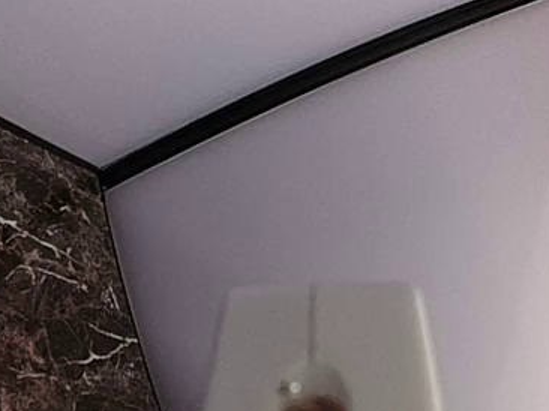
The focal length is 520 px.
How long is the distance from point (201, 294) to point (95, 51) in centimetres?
42.6

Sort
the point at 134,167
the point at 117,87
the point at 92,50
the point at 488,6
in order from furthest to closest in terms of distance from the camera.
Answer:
the point at 134,167
the point at 488,6
the point at 117,87
the point at 92,50

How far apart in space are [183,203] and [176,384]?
0.314m

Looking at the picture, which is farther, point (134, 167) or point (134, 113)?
point (134, 167)

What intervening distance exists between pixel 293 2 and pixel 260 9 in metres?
0.049

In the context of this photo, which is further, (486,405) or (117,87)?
(117,87)

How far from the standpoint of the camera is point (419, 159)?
31.03 inches

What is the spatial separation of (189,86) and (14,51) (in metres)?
0.294

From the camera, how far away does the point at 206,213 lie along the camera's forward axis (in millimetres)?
884

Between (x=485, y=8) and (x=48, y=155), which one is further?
(x=485, y=8)

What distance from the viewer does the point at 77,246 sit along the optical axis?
727 millimetres

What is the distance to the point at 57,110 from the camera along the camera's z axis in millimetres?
723

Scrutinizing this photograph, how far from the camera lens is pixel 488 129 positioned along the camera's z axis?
76.3 centimetres

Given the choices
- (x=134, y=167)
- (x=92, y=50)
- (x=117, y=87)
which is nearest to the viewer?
(x=92, y=50)

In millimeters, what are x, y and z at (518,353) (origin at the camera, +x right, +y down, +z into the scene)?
(352, 216, 670)

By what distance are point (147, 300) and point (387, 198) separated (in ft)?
1.467

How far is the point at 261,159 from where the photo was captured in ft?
2.873

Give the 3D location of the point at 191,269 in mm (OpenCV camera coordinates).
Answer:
(-142, 108, 868)

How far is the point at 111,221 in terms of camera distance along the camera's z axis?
942mm

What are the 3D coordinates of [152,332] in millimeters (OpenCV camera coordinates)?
(-215, 218, 863)

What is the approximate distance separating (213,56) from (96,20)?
204 mm

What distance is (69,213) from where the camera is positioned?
2.436ft

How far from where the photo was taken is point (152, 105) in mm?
812
